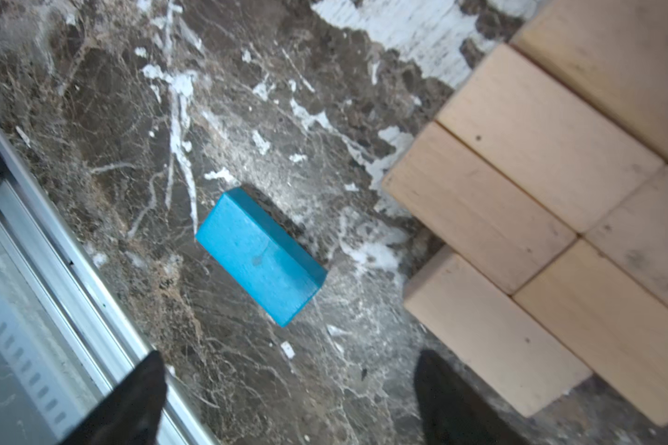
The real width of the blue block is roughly 3.2 centimetres.
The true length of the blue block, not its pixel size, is 6.0 centimetres.
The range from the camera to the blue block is 14.4 centimetres.
